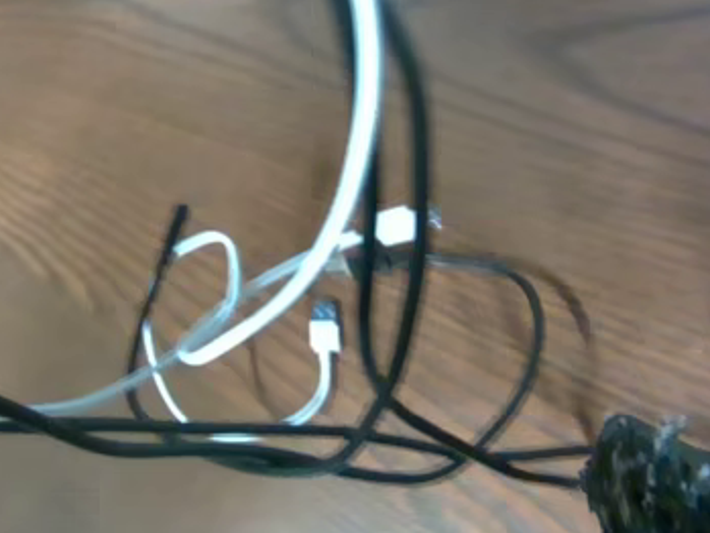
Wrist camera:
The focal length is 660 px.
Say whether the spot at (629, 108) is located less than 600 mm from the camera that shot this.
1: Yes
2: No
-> 1
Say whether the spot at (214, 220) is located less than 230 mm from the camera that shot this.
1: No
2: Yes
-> 1
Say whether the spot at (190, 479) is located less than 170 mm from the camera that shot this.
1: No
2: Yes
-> 1
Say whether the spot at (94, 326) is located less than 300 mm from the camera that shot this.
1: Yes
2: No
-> 2
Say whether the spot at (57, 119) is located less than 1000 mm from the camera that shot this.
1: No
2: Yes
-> 2
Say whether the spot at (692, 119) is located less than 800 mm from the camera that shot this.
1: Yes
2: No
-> 1
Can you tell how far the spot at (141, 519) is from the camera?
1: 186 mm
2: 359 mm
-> 2
